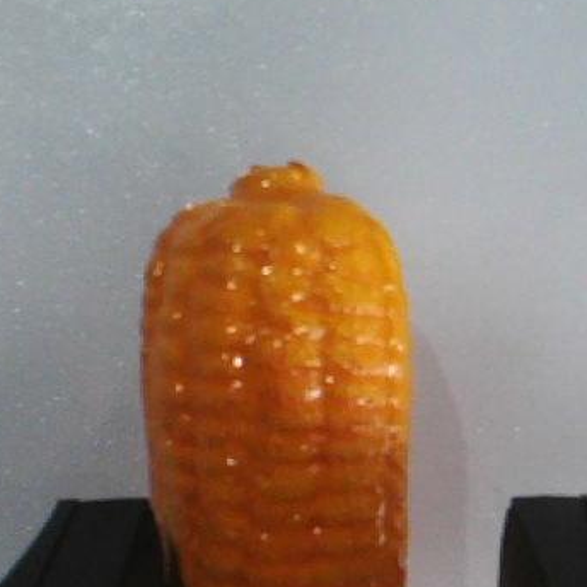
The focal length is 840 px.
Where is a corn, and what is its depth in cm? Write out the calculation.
Pixel: (275, 347)
Edge pixels: (151, 464), (406, 464)
Size in the image = 406 - 151 = 255 px
True size ≈ 3.5 cm
Depth = focal length * true size / size in the image = 840 * 3.5 / 255 = 11.5 cm
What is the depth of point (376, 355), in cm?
11.3
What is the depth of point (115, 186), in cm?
16.6
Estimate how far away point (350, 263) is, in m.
0.112
